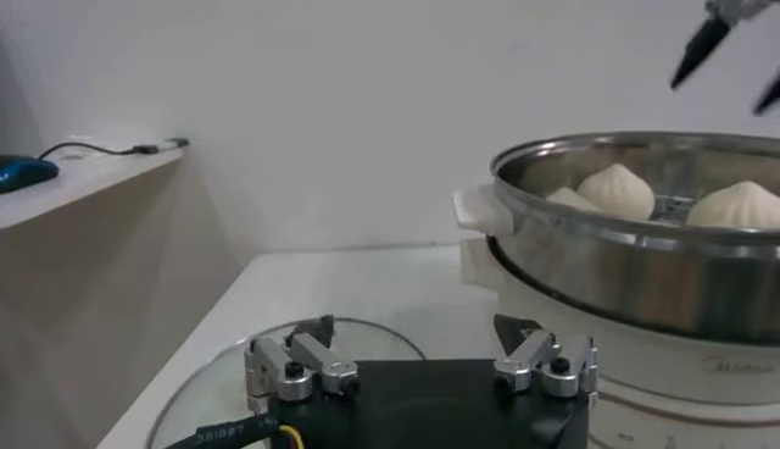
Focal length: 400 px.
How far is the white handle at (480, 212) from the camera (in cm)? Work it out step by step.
Real span ≈ 4.2 cm
Endpoints: (455, 217), (506, 207)
Span in pixels = sqrt((506 - 455)^2 + (217 - 207)^2) = 52 px
Distance = focal length * real span / span in pixels = 400 * 4.2 / 52 = 32.3 cm
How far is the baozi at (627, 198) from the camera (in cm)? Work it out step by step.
Real span ≈ 6.8 cm
Endpoints: (593, 174), (651, 214)
Span in pixels = sqrt((651 - 593)^2 + (214 - 174)^2) = 70 px
Distance = focal length * real span / span in pixels = 400 * 6.8 / 70 = 38.9 cm
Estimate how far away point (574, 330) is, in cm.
29.3
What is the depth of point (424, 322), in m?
0.52
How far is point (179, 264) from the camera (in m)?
0.77
